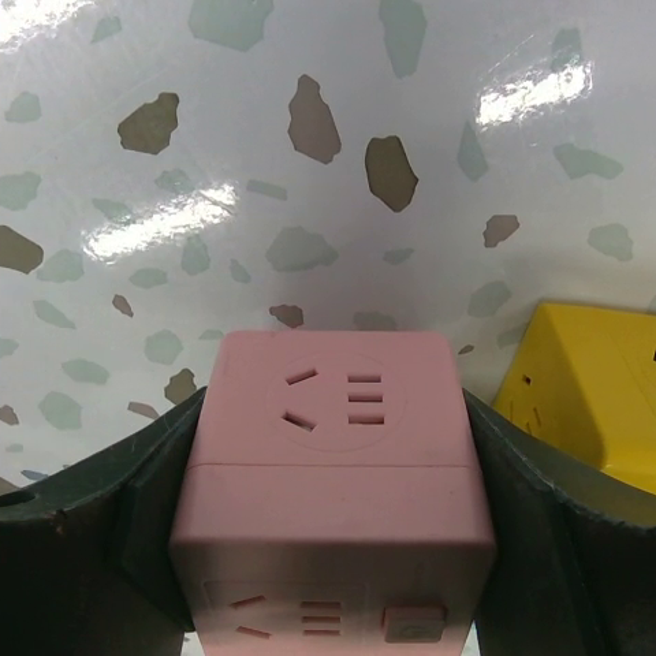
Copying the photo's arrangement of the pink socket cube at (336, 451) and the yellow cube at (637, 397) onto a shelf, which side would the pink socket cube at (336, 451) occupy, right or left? left
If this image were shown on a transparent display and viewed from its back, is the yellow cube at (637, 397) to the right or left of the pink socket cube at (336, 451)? left
